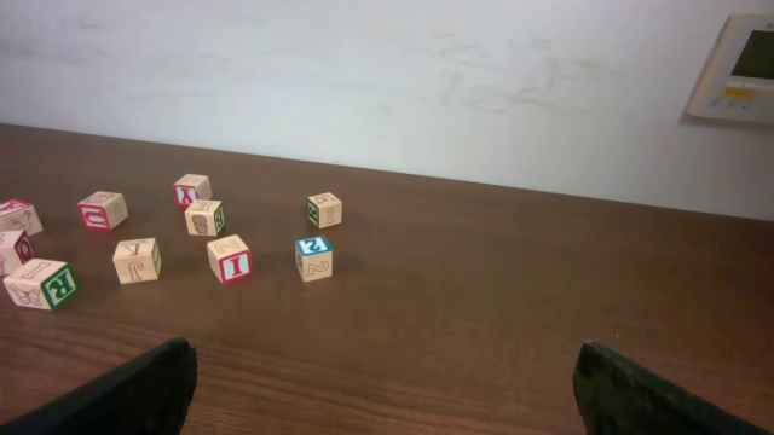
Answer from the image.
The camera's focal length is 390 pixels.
### Robot, how far forward along the approach axis is the block seen at [41, 284] from your fingertips (meters)? Round it. Digits only.
0.19

### Given the gripper's current pointing direction, how far ahead of the fingertips is the red-faced cube seen at [103, 210] (meters)? Round it. Digits only.
0.31

### Identify whether the red-faced cube seen at [103, 210] is left or right of the gripper in the image.
left

### Do I correct left or right to get aligned with the block seen at [41, 284]?
left

